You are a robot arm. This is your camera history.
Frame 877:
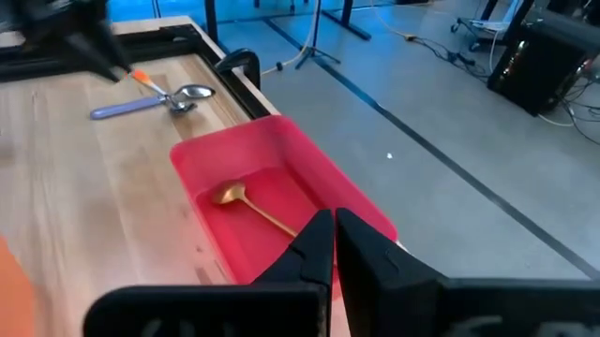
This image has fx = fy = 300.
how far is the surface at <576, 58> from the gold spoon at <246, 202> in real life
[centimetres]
Around 255.7 cm

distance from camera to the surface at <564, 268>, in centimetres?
Around 133.2 cm

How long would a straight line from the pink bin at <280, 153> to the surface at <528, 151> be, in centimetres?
Around 215.5 cm

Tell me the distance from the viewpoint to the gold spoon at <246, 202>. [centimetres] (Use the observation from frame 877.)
Around 31.5 cm

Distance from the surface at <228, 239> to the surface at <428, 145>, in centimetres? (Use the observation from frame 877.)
Around 179.3 cm

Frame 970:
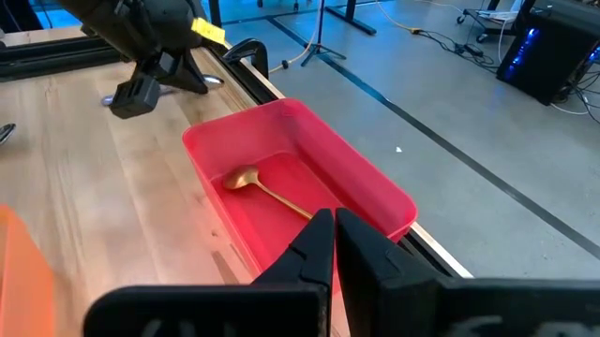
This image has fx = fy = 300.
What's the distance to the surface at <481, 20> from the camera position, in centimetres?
Around 308.7 cm

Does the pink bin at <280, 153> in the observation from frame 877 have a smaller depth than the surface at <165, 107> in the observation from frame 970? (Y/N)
Y

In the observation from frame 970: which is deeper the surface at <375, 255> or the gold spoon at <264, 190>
The gold spoon at <264, 190>

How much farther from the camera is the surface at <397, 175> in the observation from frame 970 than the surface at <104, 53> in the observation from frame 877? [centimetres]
126.5 cm

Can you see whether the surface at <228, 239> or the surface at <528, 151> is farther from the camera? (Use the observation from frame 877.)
The surface at <528, 151>

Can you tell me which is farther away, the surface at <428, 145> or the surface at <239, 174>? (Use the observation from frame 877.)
The surface at <428, 145>

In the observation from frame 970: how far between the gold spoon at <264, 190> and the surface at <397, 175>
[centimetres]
Around 138.0 cm

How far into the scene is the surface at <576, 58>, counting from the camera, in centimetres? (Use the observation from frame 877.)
Around 195.4 cm

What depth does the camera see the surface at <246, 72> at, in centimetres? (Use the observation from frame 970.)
Around 47.1 cm

